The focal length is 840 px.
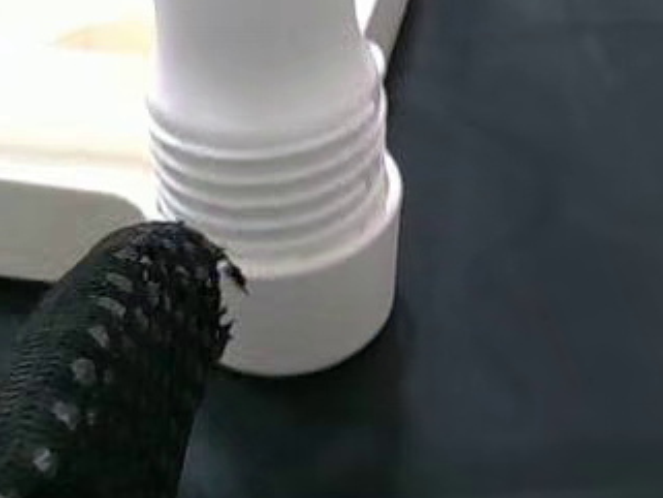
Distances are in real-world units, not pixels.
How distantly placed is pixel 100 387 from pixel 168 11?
0.072m

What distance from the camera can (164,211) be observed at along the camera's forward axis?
150 millimetres

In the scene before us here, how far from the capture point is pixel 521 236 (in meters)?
0.201

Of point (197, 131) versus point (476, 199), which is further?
point (476, 199)

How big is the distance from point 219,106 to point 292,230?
1.03 inches

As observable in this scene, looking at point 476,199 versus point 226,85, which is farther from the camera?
point 476,199

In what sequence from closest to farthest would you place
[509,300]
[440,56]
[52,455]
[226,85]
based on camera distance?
1. [52,455]
2. [226,85]
3. [509,300]
4. [440,56]

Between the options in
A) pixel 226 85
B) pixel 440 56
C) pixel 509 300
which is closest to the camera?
pixel 226 85

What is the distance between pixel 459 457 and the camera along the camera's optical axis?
15.7cm

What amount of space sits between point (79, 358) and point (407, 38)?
0.770ft

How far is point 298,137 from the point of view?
0.433 ft

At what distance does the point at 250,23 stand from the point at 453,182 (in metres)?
0.110

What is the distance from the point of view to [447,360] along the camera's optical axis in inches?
6.84

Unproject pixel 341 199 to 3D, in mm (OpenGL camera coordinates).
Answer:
(2, 9, -144)

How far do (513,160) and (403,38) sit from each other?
0.080 m

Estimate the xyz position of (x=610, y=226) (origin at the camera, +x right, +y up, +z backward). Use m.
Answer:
(0.069, 0.006, -0.203)

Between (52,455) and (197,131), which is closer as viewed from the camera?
(52,455)

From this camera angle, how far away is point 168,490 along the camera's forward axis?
8.0 cm

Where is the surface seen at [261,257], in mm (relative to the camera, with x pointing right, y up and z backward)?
(-12, -1, -147)

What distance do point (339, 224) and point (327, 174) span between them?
13 millimetres

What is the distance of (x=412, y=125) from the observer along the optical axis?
24.4 cm

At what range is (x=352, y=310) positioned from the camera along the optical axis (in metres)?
0.162

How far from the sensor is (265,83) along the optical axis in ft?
0.418
